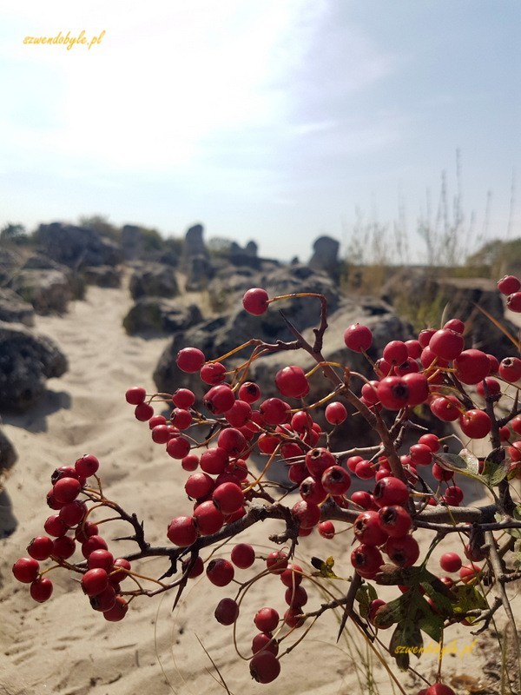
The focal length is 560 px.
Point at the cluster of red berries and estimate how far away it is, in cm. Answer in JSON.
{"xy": [75, 539], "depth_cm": 22.4}
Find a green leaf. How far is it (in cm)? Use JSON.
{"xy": [461, 464], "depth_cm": 21.0}
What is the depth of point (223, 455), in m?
0.194
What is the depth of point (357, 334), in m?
0.205
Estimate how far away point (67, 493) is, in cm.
21.3
